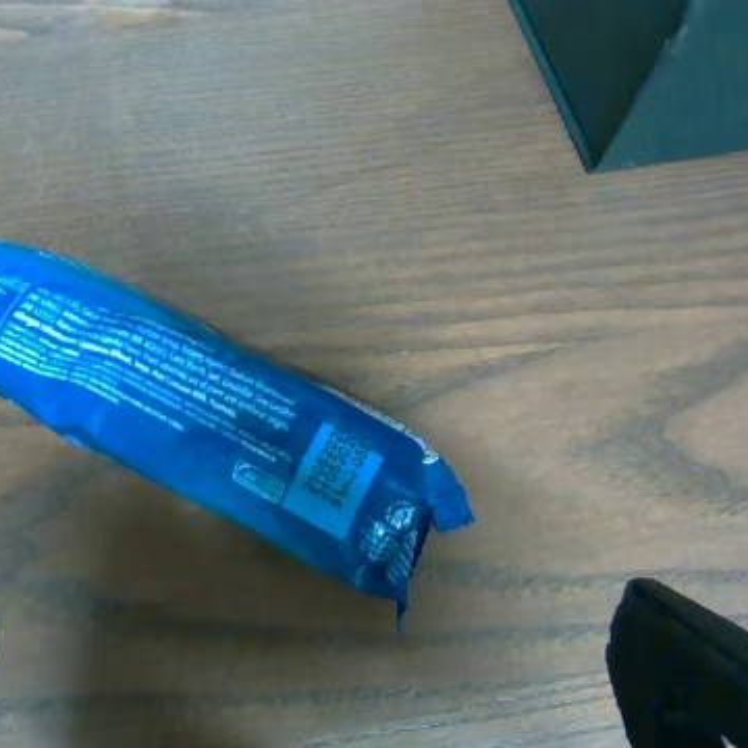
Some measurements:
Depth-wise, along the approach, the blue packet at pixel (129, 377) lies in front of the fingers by 8.7 cm.
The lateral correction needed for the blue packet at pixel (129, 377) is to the left.
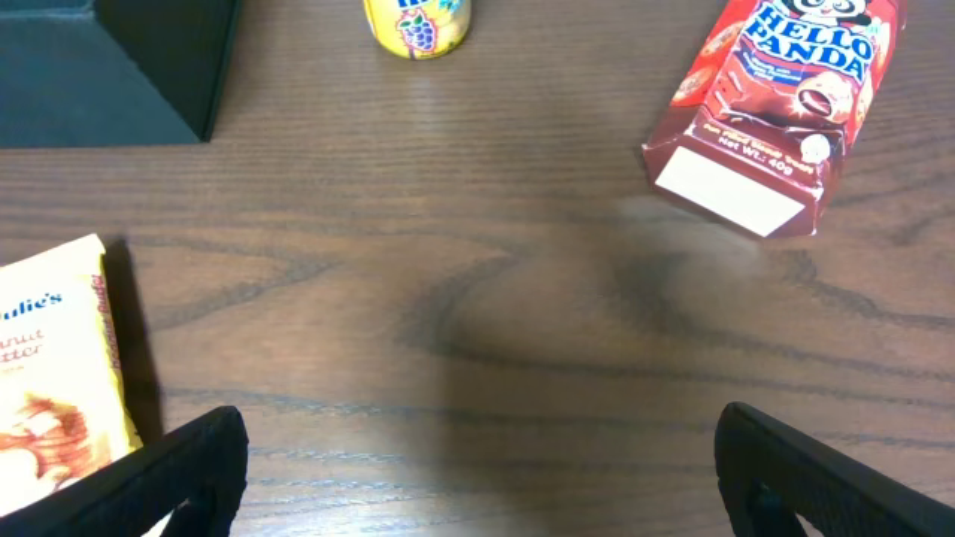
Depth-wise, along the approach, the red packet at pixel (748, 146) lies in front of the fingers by 12.4 cm.
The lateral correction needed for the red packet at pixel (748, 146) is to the right.
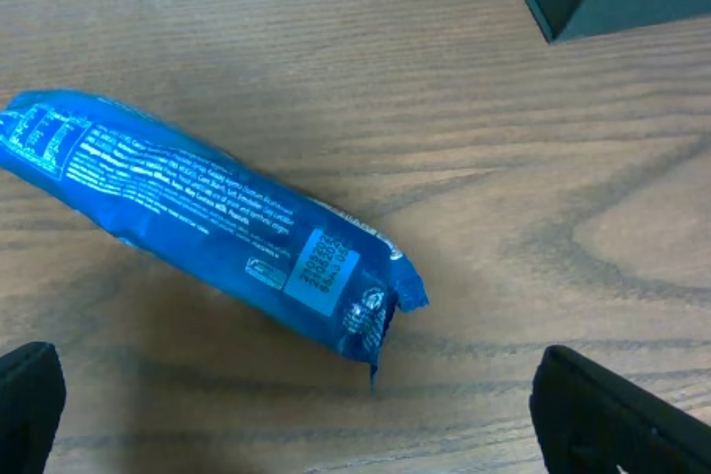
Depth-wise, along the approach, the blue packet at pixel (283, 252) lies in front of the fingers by 6.9 cm.
